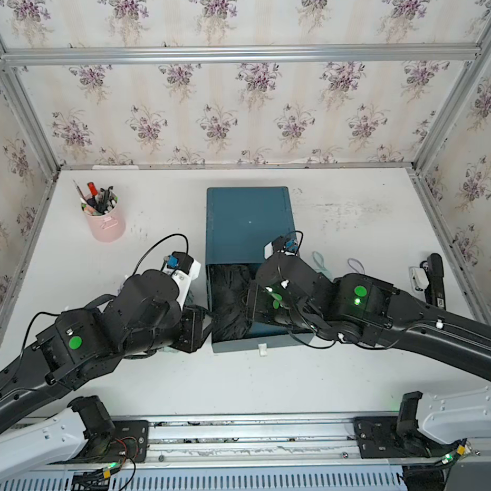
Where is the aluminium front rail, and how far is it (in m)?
(168, 443), 0.762 m
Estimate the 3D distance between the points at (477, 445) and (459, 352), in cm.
46.4
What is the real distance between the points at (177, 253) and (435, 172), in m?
0.962
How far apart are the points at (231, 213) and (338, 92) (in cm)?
52.6
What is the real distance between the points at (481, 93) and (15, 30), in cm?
118.4
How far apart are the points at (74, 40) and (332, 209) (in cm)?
82.5
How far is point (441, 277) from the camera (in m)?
0.930
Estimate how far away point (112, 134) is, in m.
1.179
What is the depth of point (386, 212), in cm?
111.9
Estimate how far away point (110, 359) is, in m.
0.473
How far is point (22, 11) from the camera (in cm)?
89.4
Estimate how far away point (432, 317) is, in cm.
46.0
